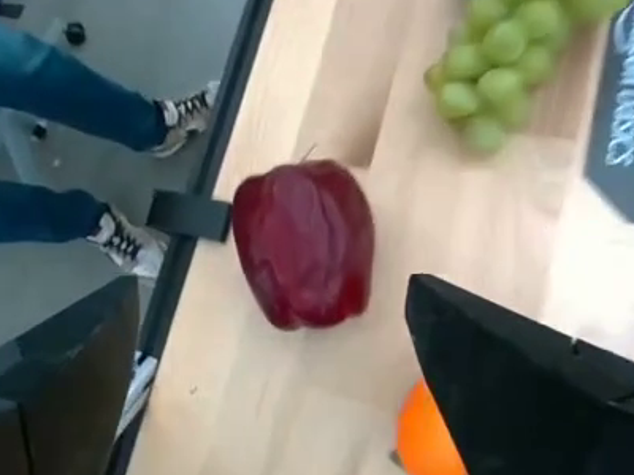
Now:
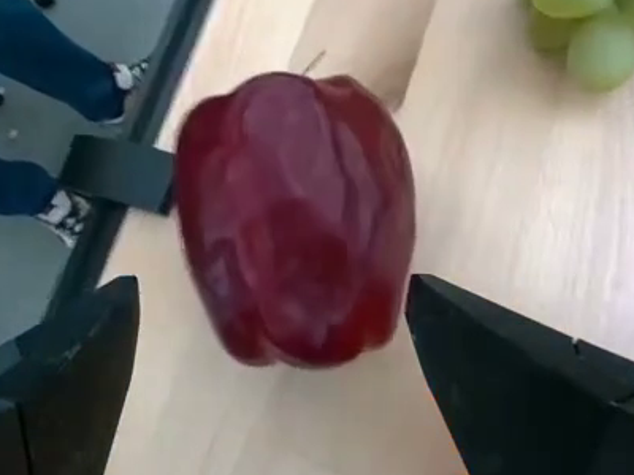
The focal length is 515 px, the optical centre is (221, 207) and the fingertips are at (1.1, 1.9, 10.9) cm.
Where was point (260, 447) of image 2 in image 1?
[296, 382]
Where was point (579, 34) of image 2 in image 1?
[467, 123]
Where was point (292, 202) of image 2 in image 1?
[301, 237]
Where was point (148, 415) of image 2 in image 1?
[224, 367]
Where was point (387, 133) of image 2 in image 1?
[354, 194]
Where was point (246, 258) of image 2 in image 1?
[277, 269]
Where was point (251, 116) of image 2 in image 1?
[275, 190]
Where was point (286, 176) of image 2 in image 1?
[296, 224]
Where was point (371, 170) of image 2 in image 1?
[343, 217]
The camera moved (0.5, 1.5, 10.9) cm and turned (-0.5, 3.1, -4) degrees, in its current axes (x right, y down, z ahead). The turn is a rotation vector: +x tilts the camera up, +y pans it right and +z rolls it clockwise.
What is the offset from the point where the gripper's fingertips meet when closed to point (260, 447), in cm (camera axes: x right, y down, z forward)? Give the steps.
In image 1: (296, 382)
Lens distortion: small
Corrected for the turn = (296, 382) rotated by (0.5, -3.1, 4) degrees = (255, 380)
Parallax in y = 380 - 447 = -67 px
Pixels from centre = 380 - 207 = 173 px
Depth = (focal length * move down - pixels from centre * move ahead) / parallax = (515 * 1.5 - 173 * 10.9) / (-67) = (772.5 - 1885.7) / (-67) = -1113.2 / (-67) = 16.6 cm
Right of the camera = (x - centre x) * depth / focal length = (260 - 221) * 16.6 / 515 = 1.3 cm
Down from the camera = (y - centre y) * depth / focal length = (447 - 207) * 16.6 / 515 = 7.7 cm
Offset = (right, down, depth) - fingertips = (1.3, 7.7, 16.6) - (1.1, 1.9, 10.9) = (0.2, 5.8, 5.7) cm
Between the fingers? no
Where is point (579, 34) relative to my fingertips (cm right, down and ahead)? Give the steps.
In image 1: (467, 123)
Lens distortion: small
Corrected for the turn = (467, 123) rotated by (0.5, -3.1, 4) degrees = (439, 136)
Parallax in x = 439 - 579 = -140 px
Pixels from centre = 439 - 221 = 218 px
Depth = (focal length * move right - pixels from centre * move ahead) / parallax = (515 * 0.5 - 218 * 10.9) / (-140) = (257.5 - 2376.2) / (-140) = -2118.7 / (-140) = 15.1 cm
Right of the camera ≈ 10.6 cm
Down from the camera ≈ -5.2 cm
Offset = (right, down, depth) - fingertips = (10.6, -5.2, 15.1) - (1.1, 1.9, 10.9) = (9.5, -7.1, 4.2) cm
Between the fingers? no
